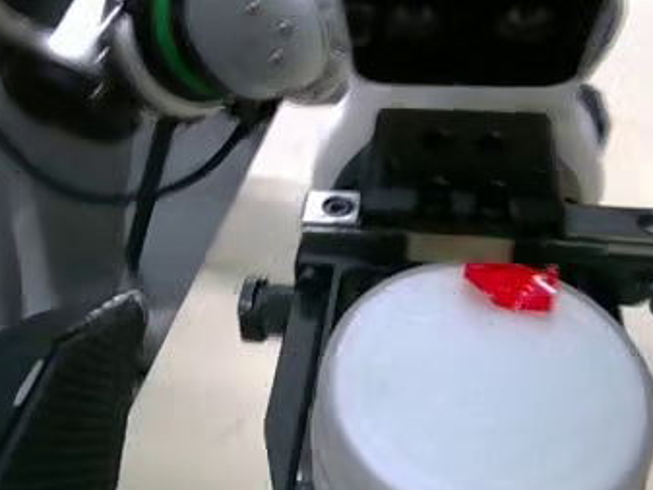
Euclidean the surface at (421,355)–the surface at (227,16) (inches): 7.8
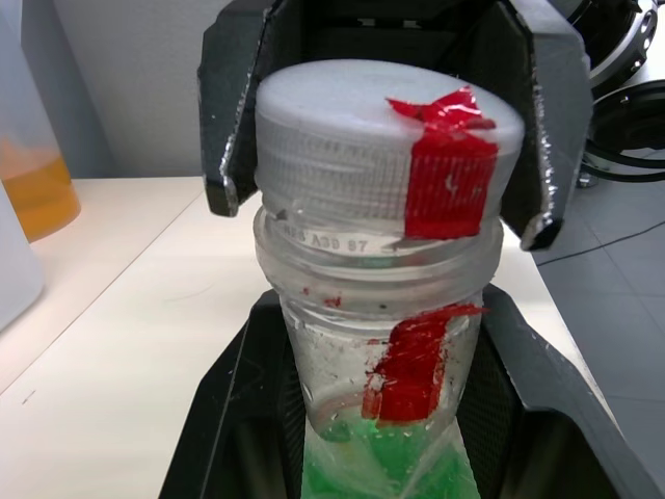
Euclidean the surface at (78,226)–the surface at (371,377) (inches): 21.3
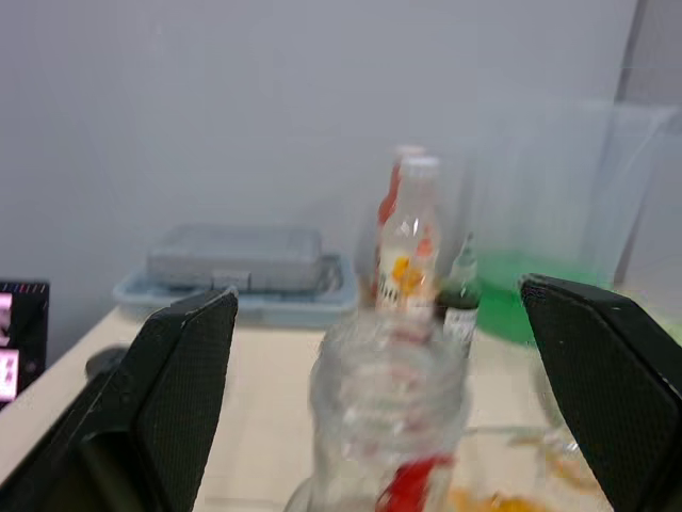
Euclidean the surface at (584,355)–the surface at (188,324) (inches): 2.8
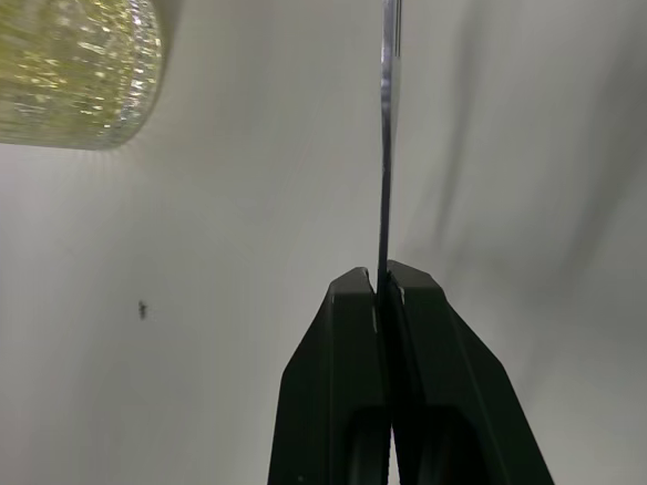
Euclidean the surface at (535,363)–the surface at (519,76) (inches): 3.2
